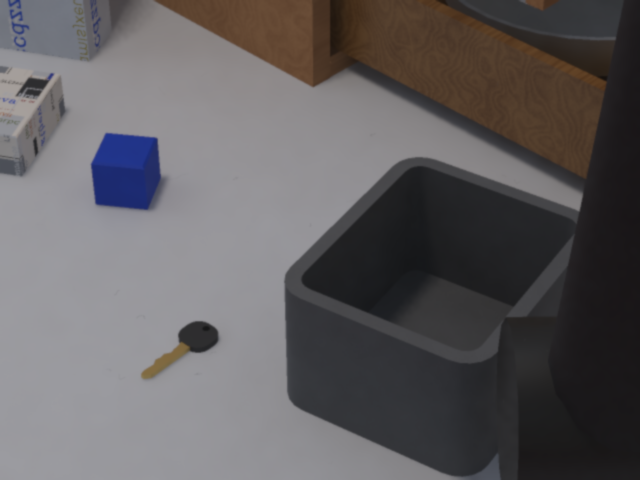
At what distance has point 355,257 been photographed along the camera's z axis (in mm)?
821

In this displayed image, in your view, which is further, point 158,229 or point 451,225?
point 158,229

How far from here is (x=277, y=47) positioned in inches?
40.79

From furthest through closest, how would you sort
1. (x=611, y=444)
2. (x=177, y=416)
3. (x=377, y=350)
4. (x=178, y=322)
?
1. (x=178, y=322)
2. (x=177, y=416)
3. (x=377, y=350)
4. (x=611, y=444)

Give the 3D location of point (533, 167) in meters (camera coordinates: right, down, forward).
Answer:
(0.124, -0.042, 0.962)

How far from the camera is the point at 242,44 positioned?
106.2cm

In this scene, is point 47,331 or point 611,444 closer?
point 611,444

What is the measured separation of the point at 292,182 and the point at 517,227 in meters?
0.170

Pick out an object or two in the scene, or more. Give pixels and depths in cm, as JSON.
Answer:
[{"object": "bin", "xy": [434, 285], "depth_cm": 87.5}, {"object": "cube", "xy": [126, 171], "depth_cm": 91.6}]

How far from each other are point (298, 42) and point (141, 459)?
334mm

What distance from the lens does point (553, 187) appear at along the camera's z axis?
0.947 meters

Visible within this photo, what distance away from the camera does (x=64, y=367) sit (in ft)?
2.731

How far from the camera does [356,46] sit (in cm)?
101.9

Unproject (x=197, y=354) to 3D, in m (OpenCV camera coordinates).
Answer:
(-0.062, 0.058, 0.839)

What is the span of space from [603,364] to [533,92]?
15.15 inches

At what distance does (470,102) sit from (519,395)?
389mm

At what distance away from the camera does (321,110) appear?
3.310ft

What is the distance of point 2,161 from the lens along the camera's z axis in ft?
3.129
